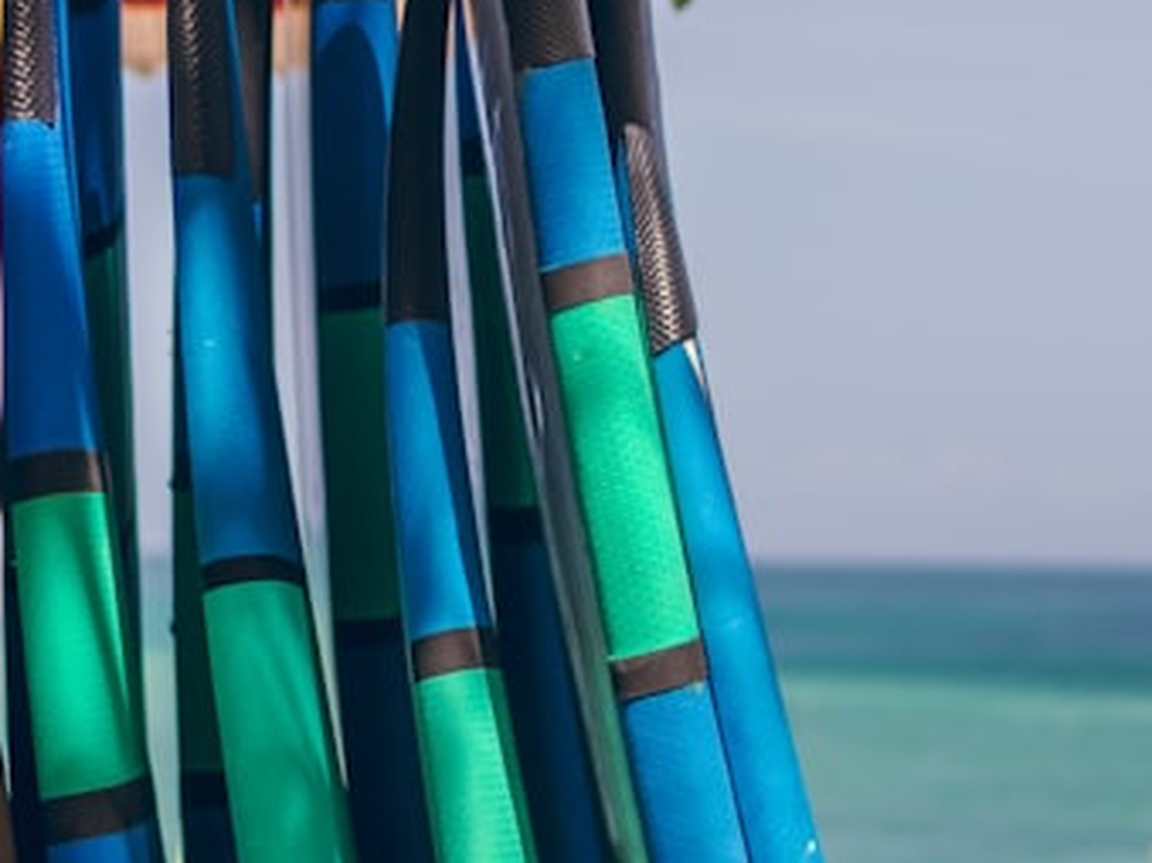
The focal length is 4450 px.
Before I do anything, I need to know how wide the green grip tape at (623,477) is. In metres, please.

It's about 0.064 metres across.

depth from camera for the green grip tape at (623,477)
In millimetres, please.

Close to 3067 millimetres.

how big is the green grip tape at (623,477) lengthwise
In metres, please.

My estimate is 0.242 metres.

